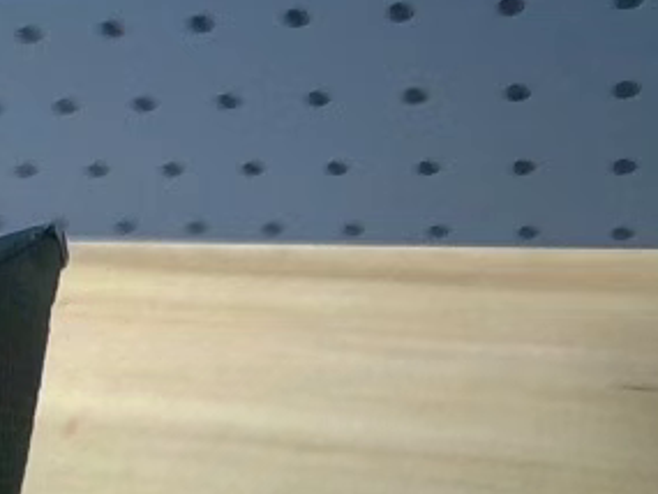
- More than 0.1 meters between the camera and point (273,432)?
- Yes.
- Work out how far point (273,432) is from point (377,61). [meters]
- 0.092 meters.
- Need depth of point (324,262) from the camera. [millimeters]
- 256 millimeters.
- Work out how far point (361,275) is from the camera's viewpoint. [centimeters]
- 25.0 centimeters.
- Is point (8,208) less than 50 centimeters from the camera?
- Yes.
